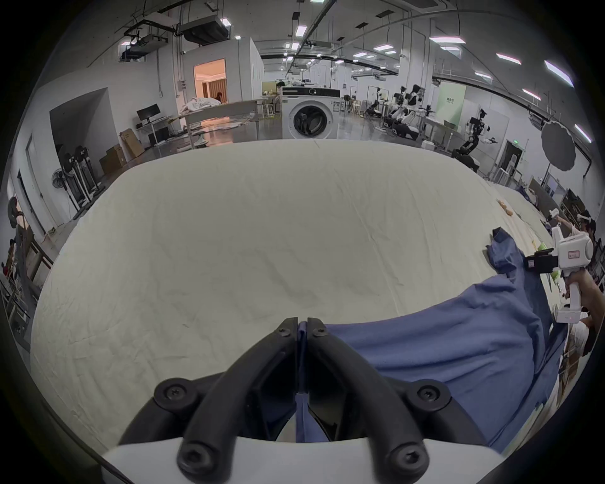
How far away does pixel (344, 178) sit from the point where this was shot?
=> Looks like 43.4 cm.
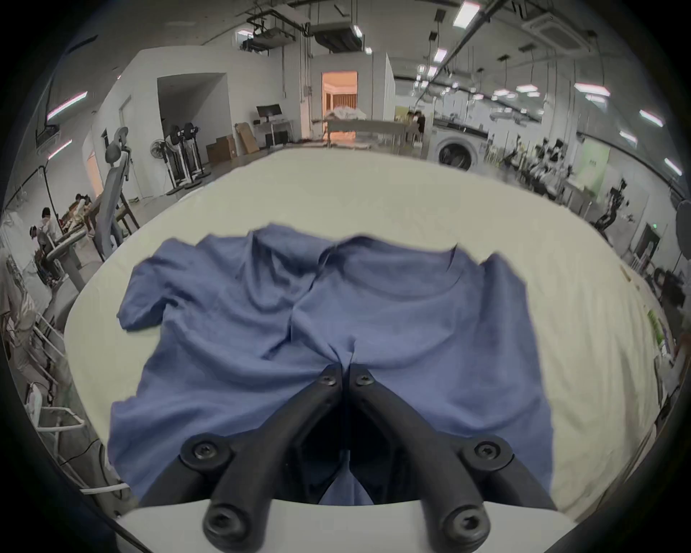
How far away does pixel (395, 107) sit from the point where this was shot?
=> Looks like 543.4 cm.
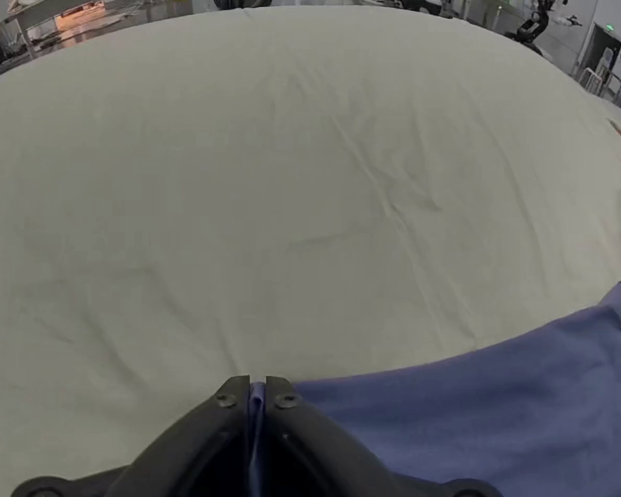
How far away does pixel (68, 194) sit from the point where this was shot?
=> Looks like 15.3 cm.
